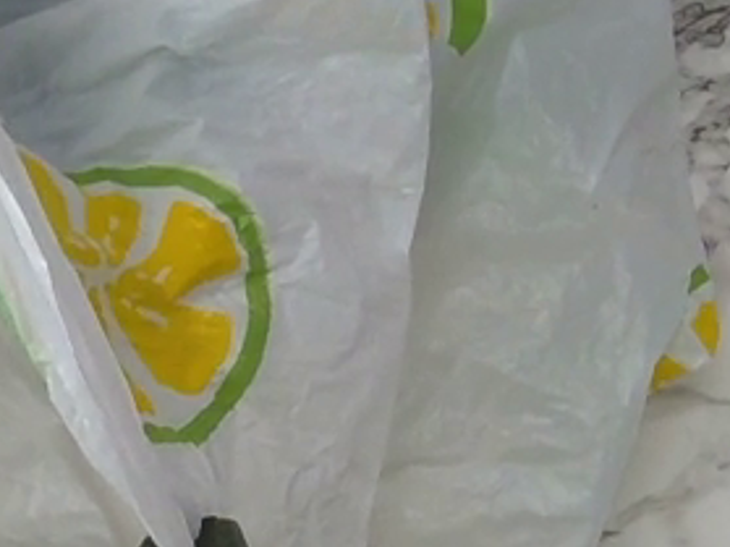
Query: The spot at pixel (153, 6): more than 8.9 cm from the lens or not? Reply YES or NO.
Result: YES.
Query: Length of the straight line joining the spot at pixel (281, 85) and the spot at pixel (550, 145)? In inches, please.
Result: Roughly 2.7 in.
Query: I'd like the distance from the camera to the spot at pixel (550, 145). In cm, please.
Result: Roughly 24.9 cm.
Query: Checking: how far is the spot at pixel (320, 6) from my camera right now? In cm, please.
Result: Roughly 21.6 cm.
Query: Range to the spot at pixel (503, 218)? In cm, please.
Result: Roughly 24.4 cm.
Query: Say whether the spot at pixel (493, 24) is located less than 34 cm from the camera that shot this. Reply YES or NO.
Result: YES.
